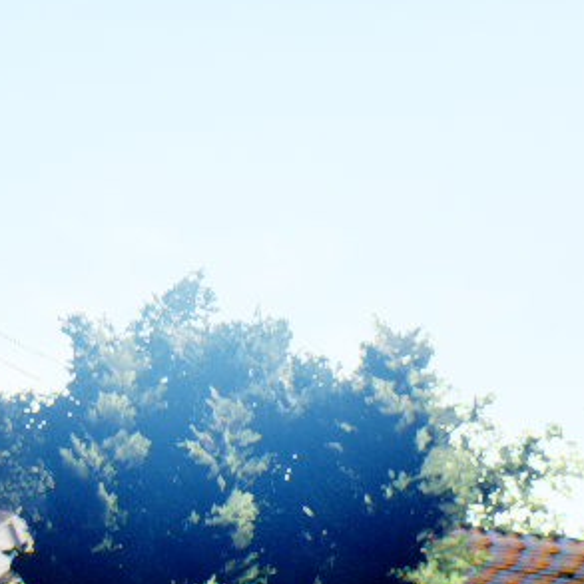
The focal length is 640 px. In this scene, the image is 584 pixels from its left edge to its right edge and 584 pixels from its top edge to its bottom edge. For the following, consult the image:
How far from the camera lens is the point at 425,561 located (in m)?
14.0

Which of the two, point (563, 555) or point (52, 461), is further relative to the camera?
point (563, 555)

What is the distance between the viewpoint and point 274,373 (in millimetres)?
22184

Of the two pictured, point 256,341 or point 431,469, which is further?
point 256,341

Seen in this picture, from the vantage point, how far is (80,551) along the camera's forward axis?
55.3ft

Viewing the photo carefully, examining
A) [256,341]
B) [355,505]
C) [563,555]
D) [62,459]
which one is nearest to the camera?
[355,505]

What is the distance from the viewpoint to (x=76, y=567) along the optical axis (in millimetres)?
16170

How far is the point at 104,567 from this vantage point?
16.6 m

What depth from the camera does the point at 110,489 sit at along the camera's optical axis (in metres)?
17.5

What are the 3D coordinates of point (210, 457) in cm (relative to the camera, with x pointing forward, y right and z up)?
(1577, -212, -382)

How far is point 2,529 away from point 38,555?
36.0 meters

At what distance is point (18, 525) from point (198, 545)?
4060cm

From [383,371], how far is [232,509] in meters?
4.51

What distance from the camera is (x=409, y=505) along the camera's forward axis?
43.9 ft

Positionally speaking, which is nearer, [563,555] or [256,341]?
[563,555]

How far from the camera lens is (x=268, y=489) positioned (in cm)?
2371

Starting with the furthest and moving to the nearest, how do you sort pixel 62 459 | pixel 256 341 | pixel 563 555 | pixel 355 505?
1. pixel 256 341
2. pixel 563 555
3. pixel 62 459
4. pixel 355 505

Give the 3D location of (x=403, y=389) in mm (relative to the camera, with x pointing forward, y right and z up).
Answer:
(15048, 2256, -2022)

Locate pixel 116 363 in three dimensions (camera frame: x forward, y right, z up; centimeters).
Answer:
(1902, -541, -208)

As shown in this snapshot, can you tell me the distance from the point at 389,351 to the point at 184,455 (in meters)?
5.57

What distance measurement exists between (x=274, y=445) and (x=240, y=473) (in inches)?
151

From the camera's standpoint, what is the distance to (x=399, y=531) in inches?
521

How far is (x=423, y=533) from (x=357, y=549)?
60.4 inches
